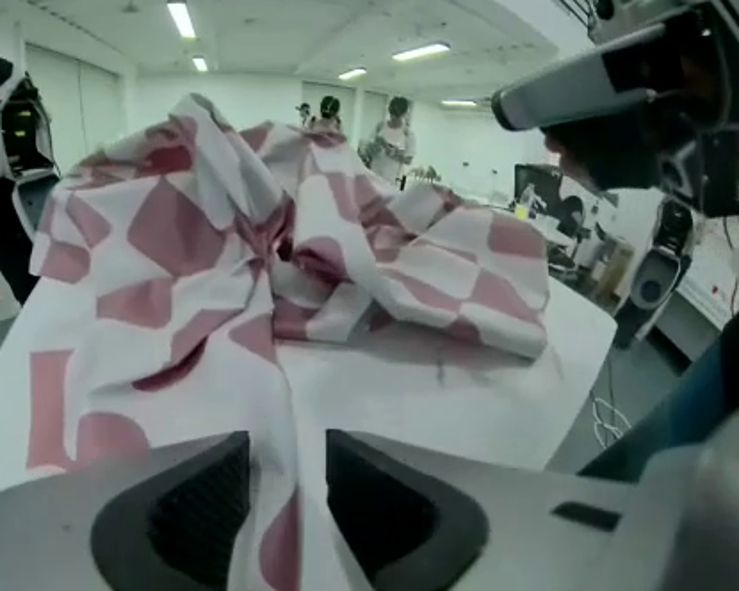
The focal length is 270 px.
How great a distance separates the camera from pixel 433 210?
397 mm

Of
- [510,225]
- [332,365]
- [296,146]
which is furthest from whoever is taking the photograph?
[510,225]

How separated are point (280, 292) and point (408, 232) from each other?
233 mm

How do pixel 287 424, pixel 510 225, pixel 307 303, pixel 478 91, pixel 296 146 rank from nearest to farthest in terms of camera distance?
pixel 287 424, pixel 307 303, pixel 296 146, pixel 510 225, pixel 478 91

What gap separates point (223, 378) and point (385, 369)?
11.6cm

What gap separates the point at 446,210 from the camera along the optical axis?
39.7 centimetres

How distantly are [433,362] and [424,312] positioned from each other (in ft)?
0.133

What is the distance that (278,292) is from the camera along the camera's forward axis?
0.232m

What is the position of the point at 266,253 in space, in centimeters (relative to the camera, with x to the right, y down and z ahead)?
(-9.5, -4.0, 23.8)

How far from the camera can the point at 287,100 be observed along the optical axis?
17.966ft

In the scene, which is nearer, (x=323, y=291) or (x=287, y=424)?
(x=287, y=424)

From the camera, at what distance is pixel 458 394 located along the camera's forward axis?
0.200 metres

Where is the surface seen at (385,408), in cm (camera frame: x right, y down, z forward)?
(1.3, 7.4, 17.3)

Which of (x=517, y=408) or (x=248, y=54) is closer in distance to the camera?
(x=517, y=408)

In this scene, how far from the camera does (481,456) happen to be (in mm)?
161

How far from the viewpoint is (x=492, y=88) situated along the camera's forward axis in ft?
15.648

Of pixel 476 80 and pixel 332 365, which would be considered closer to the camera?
pixel 332 365

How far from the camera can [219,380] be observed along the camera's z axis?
0.144m

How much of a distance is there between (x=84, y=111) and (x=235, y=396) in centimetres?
548.2

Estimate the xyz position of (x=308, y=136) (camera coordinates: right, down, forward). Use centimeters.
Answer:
(-6.5, -19.6, 29.7)

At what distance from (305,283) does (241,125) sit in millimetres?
6969

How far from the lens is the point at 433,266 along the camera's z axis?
30.3 cm

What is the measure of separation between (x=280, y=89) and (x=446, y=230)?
23.490 ft
